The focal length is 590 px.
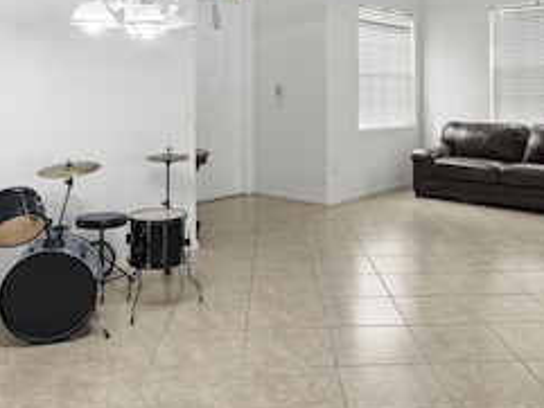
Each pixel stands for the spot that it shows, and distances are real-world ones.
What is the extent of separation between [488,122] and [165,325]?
17.7 feet

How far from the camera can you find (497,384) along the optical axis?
2845 millimetres

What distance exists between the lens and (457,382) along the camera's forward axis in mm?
2875

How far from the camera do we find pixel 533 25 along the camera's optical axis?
22.9ft

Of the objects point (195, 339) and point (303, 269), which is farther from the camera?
point (303, 269)

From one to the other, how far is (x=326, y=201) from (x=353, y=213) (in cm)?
47

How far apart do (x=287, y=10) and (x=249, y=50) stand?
2.46 ft

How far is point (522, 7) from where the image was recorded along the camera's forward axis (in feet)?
23.0

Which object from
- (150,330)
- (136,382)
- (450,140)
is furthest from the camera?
(450,140)

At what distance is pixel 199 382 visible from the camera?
2935 mm

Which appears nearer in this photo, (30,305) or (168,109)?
(30,305)

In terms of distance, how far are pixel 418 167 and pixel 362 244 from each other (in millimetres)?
2378

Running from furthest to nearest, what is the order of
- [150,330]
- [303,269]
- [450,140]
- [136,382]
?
[450,140], [303,269], [150,330], [136,382]

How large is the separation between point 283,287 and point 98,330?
1.26 m

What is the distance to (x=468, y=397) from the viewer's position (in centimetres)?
273

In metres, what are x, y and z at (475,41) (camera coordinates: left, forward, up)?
(-2.69, 7.50, 2.18)

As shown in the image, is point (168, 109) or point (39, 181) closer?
point (39, 181)

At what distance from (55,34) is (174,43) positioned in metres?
1.04

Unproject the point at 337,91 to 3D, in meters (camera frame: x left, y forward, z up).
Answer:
(-0.78, 6.84, 1.37)

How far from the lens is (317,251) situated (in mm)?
5082

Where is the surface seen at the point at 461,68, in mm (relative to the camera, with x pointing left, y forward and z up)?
(-2557, 7691, 1852)

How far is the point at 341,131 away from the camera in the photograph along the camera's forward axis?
6991mm

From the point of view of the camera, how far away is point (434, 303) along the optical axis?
388 cm
